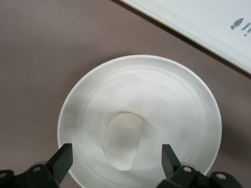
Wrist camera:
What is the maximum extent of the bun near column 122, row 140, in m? 0.069 metres
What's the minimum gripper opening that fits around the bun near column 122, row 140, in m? 0.047 metres
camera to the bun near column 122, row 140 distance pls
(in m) 0.188 metres
